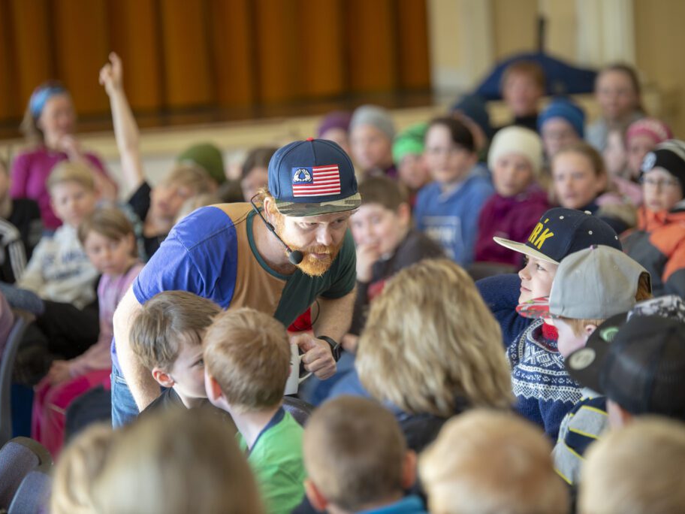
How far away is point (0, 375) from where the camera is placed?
6891 millimetres

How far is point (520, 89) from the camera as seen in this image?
41.2ft

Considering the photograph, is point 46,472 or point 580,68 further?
point 580,68

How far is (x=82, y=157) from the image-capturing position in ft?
36.8

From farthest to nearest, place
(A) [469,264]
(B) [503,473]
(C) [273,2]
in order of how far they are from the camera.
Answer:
(C) [273,2], (A) [469,264], (B) [503,473]

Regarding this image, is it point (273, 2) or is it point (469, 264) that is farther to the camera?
point (273, 2)

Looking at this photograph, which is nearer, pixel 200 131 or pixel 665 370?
pixel 665 370

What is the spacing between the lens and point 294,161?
4.74m

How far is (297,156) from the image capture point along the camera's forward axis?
4749 millimetres

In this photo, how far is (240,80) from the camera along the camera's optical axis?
1927 cm

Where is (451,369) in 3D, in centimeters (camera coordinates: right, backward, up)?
(22, -374, -22)

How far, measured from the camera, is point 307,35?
63.4ft

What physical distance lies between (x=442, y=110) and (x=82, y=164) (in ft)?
21.2

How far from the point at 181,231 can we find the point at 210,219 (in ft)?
0.29

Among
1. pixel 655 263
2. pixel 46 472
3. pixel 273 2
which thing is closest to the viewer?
pixel 46 472

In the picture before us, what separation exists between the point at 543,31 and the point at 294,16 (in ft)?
13.5

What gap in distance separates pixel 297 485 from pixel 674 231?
3540mm

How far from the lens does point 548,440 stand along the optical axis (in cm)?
447

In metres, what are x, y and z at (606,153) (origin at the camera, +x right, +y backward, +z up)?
(1.54, -10.98, 0.60)

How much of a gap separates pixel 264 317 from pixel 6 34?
47.2 ft

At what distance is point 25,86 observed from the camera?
18.2 meters

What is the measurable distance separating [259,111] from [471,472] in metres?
15.4

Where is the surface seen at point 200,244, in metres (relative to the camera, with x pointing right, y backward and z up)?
(-0.36, -4.84, 0.03)
